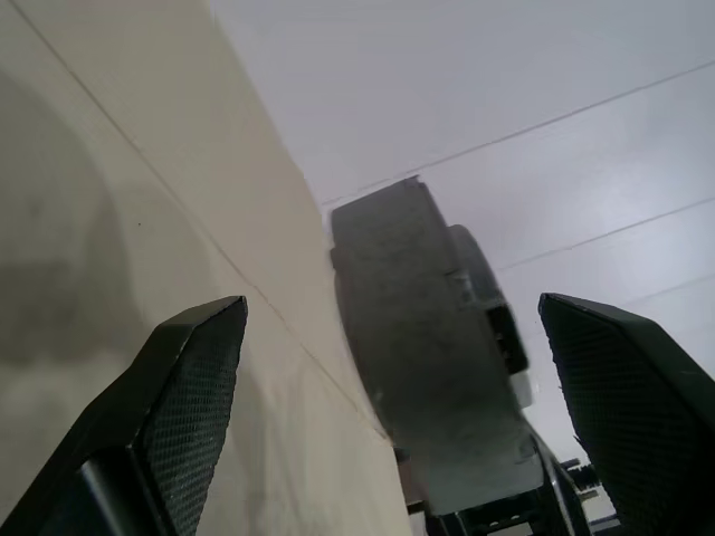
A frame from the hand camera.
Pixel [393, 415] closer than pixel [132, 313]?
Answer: Yes
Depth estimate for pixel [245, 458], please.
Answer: 24.3 cm
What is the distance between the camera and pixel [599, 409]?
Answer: 8.1 cm
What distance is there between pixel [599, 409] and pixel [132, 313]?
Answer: 17.9 cm
